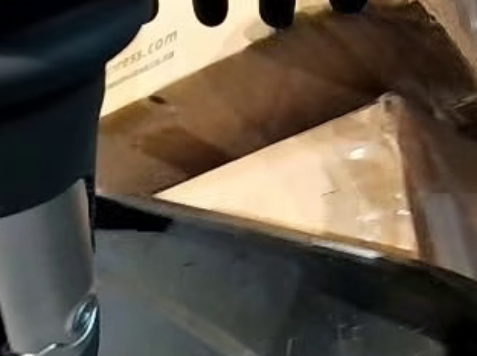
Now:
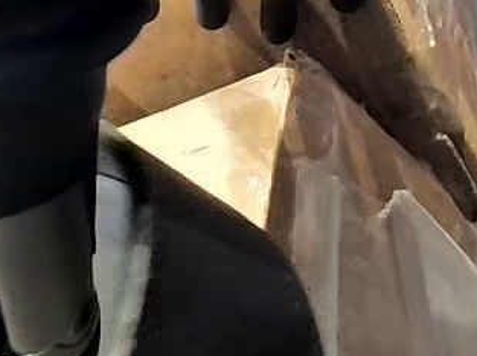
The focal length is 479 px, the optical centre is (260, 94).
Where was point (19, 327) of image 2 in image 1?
on the gripper
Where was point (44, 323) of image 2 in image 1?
on the gripper
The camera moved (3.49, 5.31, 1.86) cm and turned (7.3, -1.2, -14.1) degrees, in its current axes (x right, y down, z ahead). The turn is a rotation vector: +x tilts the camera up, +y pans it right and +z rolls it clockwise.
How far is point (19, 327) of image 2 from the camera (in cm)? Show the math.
In image 1: it moves with the camera, so can't triangulate
Estimated depth: about 6.9 cm
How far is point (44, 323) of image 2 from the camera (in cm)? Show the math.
In image 1: it moves with the camera, so can't triangulate
Estimated depth: about 7.0 cm
